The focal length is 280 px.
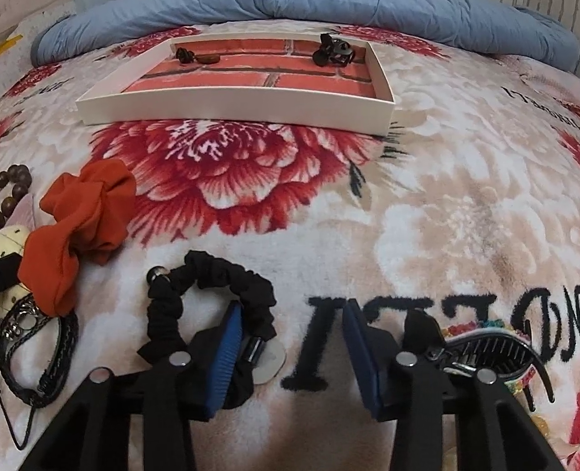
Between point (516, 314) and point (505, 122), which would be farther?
point (505, 122)

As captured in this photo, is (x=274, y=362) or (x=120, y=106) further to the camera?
(x=120, y=106)

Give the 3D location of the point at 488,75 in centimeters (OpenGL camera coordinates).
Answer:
(42.0, 33.9, -41.0)

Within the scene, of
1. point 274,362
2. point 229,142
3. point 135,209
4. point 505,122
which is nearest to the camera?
point 274,362

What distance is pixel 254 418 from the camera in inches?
3.62

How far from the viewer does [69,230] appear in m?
0.087

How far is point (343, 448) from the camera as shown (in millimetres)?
85

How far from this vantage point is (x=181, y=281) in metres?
0.123

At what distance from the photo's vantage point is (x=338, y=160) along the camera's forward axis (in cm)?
20.1

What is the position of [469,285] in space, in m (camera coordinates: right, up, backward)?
(0.101, -0.028, -0.133)

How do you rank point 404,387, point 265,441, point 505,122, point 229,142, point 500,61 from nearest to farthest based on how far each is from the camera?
1. point 404,387
2. point 265,441
3. point 229,142
4. point 505,122
5. point 500,61

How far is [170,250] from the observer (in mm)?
145

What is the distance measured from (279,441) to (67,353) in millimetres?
109

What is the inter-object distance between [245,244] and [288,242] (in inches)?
0.92

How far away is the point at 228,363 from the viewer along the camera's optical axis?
3.30 inches

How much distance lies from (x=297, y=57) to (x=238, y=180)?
0.279 m

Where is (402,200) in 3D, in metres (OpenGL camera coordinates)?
(0.074, 0.023, -0.175)

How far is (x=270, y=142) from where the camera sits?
21.2 centimetres

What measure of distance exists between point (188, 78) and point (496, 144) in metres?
0.367

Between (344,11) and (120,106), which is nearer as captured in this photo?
(120,106)

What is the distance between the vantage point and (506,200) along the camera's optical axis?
171 millimetres

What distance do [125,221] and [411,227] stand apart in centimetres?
16.8

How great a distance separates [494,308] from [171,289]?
168mm
